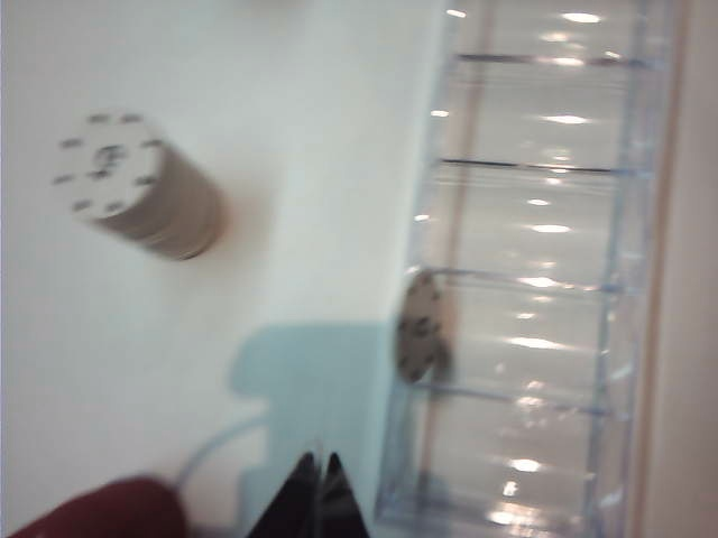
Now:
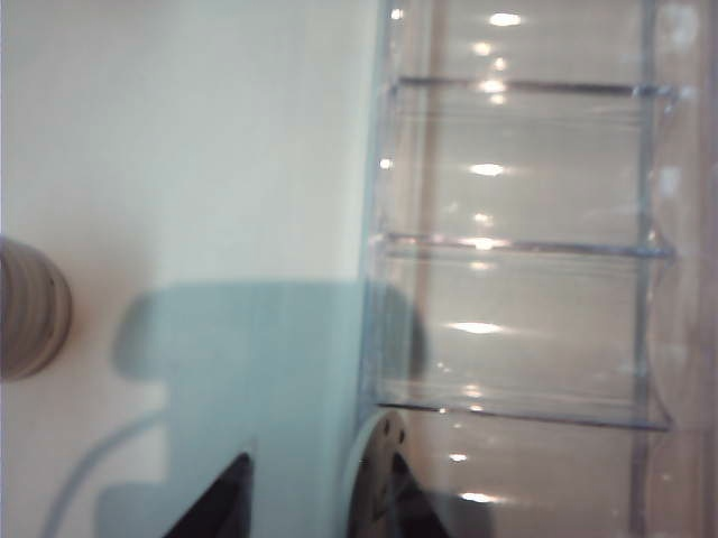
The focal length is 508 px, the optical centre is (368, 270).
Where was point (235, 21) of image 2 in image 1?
[344, 17]
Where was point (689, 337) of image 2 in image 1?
[654, 240]
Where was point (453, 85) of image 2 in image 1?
[495, 62]
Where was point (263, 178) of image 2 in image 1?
[357, 124]
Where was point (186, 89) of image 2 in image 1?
[309, 62]
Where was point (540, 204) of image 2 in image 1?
[551, 144]
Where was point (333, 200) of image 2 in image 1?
[404, 139]
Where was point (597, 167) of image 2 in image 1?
[595, 119]
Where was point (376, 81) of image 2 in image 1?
[439, 57]
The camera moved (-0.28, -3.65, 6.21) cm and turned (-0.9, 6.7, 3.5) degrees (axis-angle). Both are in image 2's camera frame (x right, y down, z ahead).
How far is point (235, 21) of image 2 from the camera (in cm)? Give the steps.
Match in image 1: (344, 17)
Lens distortion: small
With the camera's turn undone = (344, 17) rotated by (0.9, -6.7, -3.5) degrees = (267, 7)
Disparity in x = 267 - 235 = 32 px
Pixels from centre = 267 - 368 = -101 px
Depth = (focal length * move right - pixels from centre * move ahead) / disparity = (508 * (-0.28) - (-101) * 6.21) / 32 = (-142.24 - (-627.21)) / 32 = 484.97 / 32 = 15.2 cm
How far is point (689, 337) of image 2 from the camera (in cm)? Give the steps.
Match in image 1: (654, 240)
Lens distortion: small
With the camera's turn undone = (654, 240) rotated by (0.9, -6.7, -3.5) degrees = (578, 219)
Disparity in y = 219 - 337 = -118 px
Pixels from centre = 219 - 270 = -51 px
Depth = (focal length * move down - pixels from centre * move ahead) / disparity = (508 * (-3.65) - (-51) * 6.21) / (-118) = (-1854.2 - (-316.71)) / (-118) = -1537.49 / (-118) = 13.0 cm
